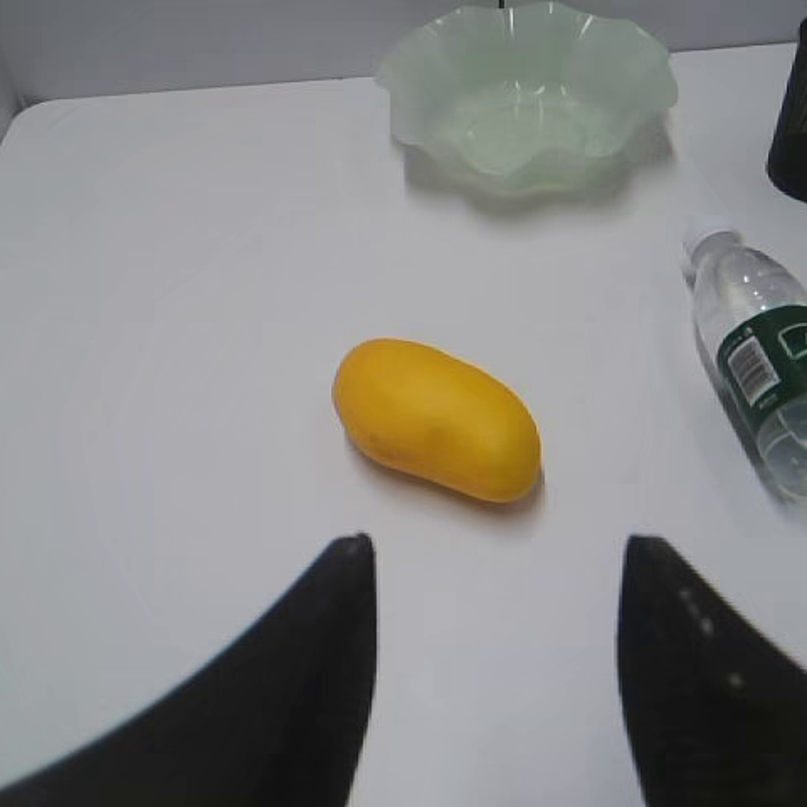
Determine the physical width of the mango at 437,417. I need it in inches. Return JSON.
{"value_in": 2.6}
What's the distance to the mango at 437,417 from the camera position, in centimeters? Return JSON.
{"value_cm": 39.1}
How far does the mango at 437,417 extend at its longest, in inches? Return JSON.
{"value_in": 4.5}
